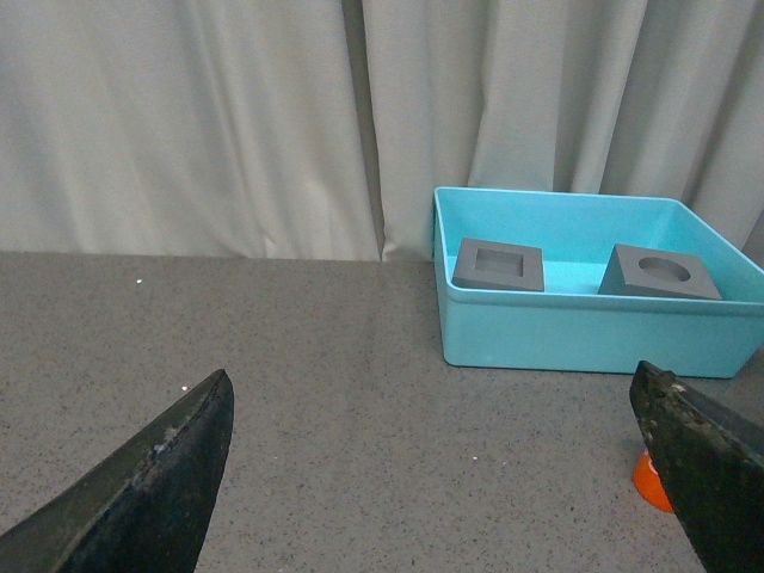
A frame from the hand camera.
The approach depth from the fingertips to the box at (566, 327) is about 11 in.
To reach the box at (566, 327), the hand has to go right.
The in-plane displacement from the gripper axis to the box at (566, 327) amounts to 6 in right and 7 in down.
